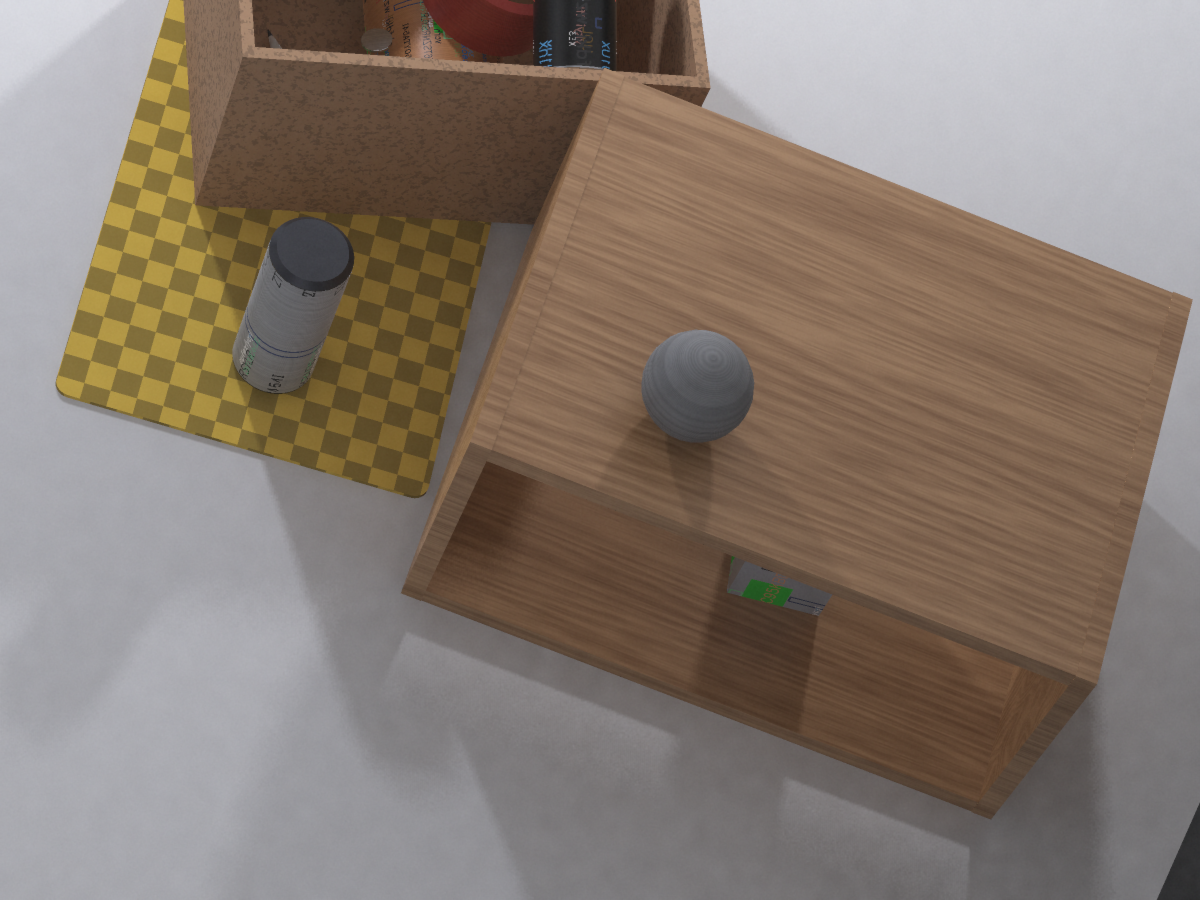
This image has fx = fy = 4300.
What's the minimum gripper opening that fits around the can seen at (x=292, y=304)?
a. 0.02 m
b. 0.03 m
c. 0.05 m
c
will need to grip the ball, how wide is it
a. 0.07 m
b. 0.04 m
c. 0.02 m
a
please estimate depth for the can seen at (x=292, y=304)
a. 1.24 m
b. 0.58 m
c. 2.63 m
c
How far apart are the ball seen at (x=697, y=386) and the can seen at (x=292, y=304) in real space, point to point?
a. 0.44 m
b. 0.28 m
b
